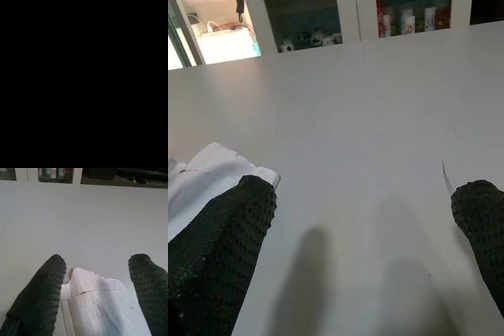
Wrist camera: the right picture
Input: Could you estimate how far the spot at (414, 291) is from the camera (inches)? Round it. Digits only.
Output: 4
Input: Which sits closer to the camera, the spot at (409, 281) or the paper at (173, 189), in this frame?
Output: spot at (409, 281)
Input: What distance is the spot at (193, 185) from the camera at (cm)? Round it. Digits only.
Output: 20
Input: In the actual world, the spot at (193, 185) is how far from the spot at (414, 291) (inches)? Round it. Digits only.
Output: 6
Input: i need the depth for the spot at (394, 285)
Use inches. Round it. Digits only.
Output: 5
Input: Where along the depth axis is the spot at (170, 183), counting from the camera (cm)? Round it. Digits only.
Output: 20
